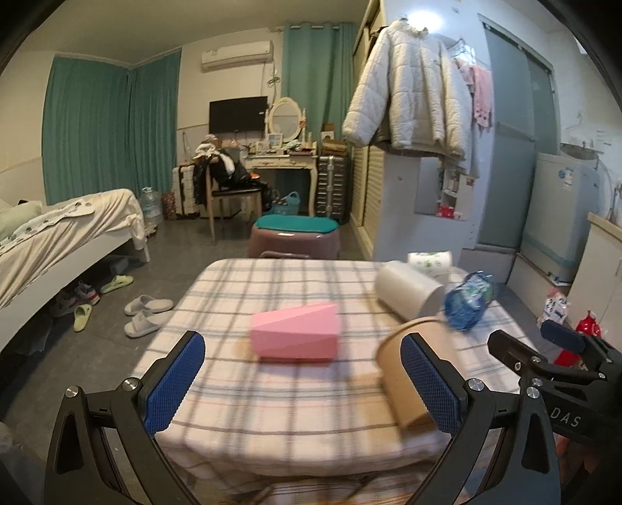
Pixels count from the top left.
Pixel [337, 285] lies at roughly 42 centimeters from the camera.
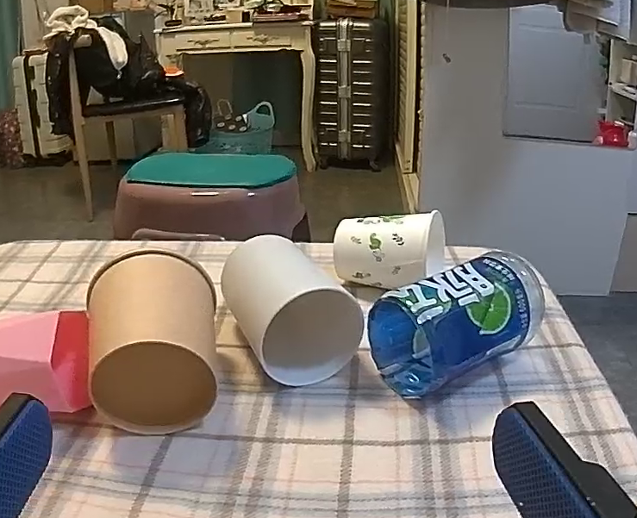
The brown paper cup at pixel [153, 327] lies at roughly 27 centimeters from the camera.
